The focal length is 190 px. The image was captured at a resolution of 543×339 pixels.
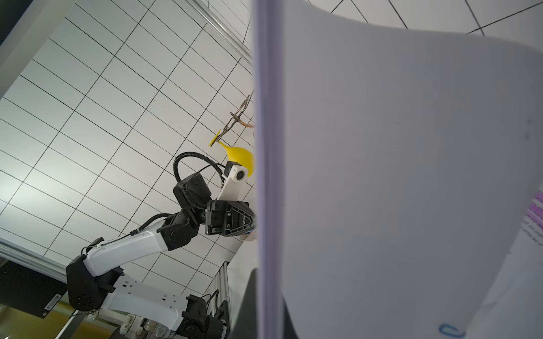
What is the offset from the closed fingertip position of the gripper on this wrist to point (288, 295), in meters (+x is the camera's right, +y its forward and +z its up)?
(0.017, 0.040, -0.033)

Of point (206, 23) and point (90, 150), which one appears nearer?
point (90, 150)

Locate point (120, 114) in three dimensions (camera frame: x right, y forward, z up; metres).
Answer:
(-0.518, 0.687, 0.184)

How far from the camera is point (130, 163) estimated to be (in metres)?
0.713

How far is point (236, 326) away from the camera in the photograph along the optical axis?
0.200 ft

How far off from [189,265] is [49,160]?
612mm

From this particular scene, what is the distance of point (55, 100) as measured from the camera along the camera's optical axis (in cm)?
63.3

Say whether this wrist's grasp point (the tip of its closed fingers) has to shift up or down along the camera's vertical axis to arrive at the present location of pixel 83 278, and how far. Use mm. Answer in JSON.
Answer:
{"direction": "down", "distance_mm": 177}

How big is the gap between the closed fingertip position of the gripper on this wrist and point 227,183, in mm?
320

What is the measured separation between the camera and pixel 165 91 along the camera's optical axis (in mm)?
717

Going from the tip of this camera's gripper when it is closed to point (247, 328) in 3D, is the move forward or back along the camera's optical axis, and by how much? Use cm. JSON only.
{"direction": "back", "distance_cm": 3.6}

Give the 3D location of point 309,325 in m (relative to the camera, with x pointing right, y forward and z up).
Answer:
(0.033, 0.136, -0.104)

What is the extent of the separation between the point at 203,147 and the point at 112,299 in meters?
0.509

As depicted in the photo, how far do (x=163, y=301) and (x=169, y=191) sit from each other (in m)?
0.373

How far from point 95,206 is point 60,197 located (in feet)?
0.350

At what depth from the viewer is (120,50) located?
66.5cm

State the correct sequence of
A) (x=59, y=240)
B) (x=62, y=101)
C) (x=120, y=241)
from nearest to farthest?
(x=120, y=241), (x=62, y=101), (x=59, y=240)

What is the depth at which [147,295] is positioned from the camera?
490mm

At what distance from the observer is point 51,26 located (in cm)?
58.1

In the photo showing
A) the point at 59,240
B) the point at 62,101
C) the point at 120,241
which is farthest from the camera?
the point at 59,240

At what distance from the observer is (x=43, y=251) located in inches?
26.36

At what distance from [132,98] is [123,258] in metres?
0.524

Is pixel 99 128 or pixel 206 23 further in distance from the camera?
pixel 206 23

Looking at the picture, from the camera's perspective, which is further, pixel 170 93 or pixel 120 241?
pixel 170 93

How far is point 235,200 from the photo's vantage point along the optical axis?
39.5 cm

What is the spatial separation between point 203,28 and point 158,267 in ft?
2.989

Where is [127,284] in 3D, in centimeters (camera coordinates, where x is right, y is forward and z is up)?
(-34.7, 48.4, -27.5)
